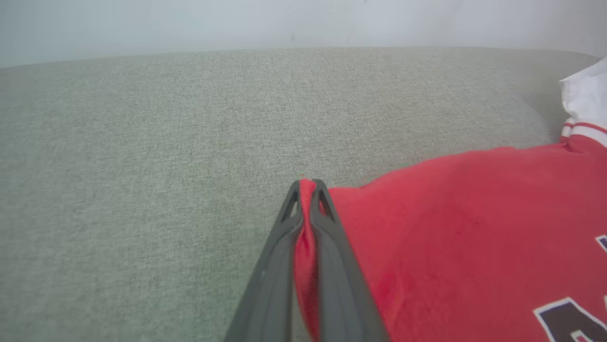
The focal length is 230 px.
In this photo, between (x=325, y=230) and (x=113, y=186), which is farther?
(x=113, y=186)

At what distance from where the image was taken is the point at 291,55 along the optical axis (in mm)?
230

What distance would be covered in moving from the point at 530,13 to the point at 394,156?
1.854ft

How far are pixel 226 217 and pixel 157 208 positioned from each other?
40 mm

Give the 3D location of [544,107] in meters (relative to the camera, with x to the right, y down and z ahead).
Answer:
(0.247, -0.077, 0.224)

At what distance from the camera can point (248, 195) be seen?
13.7 cm

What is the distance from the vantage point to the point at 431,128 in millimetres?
185

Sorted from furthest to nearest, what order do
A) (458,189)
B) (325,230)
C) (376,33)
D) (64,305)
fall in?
(376,33) → (458,189) → (64,305) → (325,230)

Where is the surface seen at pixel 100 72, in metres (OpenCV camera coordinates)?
(-0.180, -0.096, 0.191)

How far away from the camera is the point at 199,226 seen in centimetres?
12.5

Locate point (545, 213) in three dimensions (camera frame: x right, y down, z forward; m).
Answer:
(0.167, 0.022, 0.152)

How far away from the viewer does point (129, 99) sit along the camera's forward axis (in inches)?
6.75

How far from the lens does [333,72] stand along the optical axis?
218 mm

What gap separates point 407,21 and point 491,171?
362 mm

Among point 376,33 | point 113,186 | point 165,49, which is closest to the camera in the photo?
point 113,186

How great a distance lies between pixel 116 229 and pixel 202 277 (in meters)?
0.056

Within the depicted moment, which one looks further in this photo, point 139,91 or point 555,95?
point 555,95

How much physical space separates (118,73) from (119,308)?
0.193 m

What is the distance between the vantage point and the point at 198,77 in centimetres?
19.4

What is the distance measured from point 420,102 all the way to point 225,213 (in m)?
0.188

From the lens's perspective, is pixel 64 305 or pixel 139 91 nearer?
pixel 64 305

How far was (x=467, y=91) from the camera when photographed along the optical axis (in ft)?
0.730

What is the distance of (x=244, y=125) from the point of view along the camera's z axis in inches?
6.53
